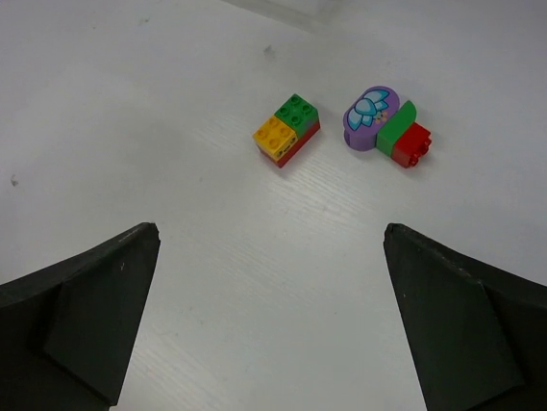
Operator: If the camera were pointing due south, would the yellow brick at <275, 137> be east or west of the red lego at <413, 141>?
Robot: East
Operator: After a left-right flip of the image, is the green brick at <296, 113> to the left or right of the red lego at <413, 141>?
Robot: Right
